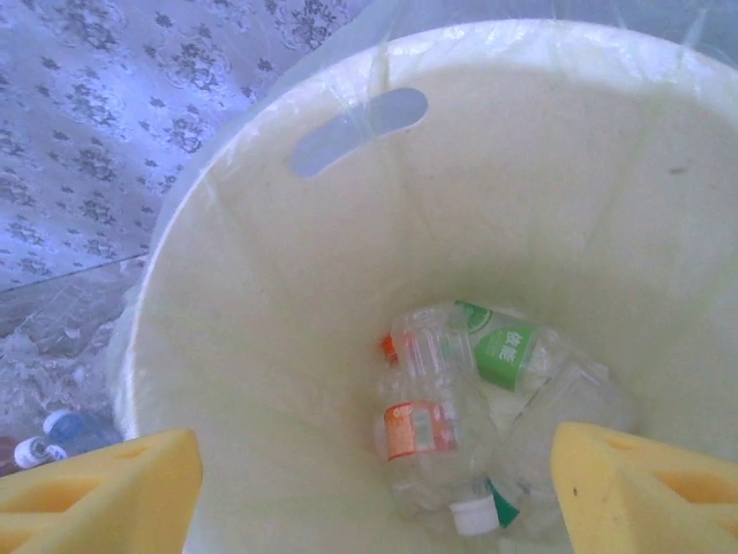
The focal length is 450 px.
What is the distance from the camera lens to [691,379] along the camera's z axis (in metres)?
0.24

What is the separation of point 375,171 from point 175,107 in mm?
274

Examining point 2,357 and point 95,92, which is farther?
point 2,357

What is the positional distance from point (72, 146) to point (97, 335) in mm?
258

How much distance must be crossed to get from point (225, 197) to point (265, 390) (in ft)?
0.37

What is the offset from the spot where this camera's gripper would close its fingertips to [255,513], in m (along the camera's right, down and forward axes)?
(-0.053, 0.070, 0.107)

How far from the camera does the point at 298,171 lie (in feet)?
0.83

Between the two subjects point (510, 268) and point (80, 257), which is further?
point (80, 257)

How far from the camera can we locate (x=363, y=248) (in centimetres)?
32.7

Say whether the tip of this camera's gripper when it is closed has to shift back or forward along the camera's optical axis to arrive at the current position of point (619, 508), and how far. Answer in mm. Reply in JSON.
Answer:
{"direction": "back", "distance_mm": 24}

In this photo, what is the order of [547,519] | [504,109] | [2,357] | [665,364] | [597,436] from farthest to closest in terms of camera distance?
[2,357] → [547,519] → [665,364] → [504,109] → [597,436]

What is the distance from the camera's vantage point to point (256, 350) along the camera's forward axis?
10.43 inches

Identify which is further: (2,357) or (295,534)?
(2,357)

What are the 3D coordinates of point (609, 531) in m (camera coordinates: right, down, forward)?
(0.039, 0.042, 0.073)

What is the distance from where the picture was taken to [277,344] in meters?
0.29

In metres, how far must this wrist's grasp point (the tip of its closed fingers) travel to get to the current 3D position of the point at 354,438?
0.28

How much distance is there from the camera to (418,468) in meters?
0.35

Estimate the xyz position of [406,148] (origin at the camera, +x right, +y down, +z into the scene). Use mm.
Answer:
(22, -78, 273)

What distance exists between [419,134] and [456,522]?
26.5 cm

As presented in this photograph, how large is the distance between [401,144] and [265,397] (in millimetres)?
169

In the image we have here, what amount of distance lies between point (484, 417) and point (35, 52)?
49.4cm

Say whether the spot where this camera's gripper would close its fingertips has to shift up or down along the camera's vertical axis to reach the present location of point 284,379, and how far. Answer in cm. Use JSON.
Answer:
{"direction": "down", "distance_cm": 3.0}

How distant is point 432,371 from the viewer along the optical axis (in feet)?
1.24

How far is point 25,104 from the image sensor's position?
1.393 ft

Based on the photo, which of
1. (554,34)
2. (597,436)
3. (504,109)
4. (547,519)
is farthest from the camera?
(547,519)

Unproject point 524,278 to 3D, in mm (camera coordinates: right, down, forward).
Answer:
(125, 1, 368)

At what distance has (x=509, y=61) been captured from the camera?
0.687 ft
